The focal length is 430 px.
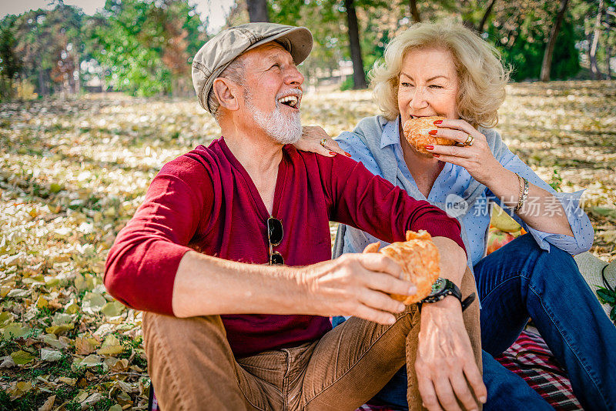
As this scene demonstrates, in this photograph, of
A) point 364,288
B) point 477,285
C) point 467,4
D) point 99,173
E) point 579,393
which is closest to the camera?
point 364,288

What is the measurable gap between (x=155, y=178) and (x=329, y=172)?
102 centimetres

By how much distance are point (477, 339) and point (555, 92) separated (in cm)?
1449

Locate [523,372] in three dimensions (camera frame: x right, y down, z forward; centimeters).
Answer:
(150, 116, 300)

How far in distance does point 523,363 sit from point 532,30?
2461cm

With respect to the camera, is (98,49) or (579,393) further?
(98,49)

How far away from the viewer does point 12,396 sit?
2533 mm

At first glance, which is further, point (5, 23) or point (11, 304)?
point (5, 23)

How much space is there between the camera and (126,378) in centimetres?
283

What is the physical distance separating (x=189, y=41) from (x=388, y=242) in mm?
32199

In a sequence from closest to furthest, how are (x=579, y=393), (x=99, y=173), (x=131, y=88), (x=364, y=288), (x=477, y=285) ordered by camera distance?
(x=364, y=288) < (x=579, y=393) < (x=477, y=285) < (x=99, y=173) < (x=131, y=88)

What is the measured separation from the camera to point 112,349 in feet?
9.75

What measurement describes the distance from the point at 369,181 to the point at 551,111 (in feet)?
33.6

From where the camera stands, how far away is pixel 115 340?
3.08 m

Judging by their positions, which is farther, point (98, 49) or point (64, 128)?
point (98, 49)

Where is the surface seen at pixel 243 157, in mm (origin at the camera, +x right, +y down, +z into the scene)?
(-372, -279, 2496)

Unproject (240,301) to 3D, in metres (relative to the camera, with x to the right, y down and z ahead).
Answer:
(-0.25, 0.35, 1.58)

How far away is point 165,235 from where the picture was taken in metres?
1.74

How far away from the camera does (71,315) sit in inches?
133

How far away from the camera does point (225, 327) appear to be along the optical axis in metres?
2.13

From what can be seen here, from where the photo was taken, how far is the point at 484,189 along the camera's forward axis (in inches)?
120

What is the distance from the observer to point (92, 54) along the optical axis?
3462 cm

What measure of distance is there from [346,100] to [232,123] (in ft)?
30.7
